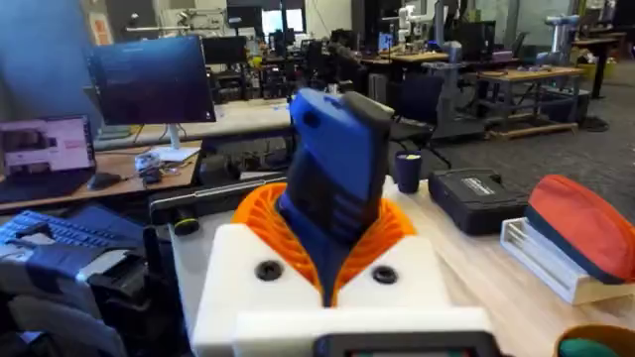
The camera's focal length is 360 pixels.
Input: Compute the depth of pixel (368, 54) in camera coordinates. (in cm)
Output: 529.9 centimetres
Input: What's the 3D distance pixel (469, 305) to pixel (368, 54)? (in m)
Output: 5.127 metres
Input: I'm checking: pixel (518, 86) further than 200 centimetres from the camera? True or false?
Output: true
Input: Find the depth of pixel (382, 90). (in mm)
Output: 4487 millimetres
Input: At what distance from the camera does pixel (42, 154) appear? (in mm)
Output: 1562 millimetres
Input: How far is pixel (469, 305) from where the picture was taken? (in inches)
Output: 22.9 inches
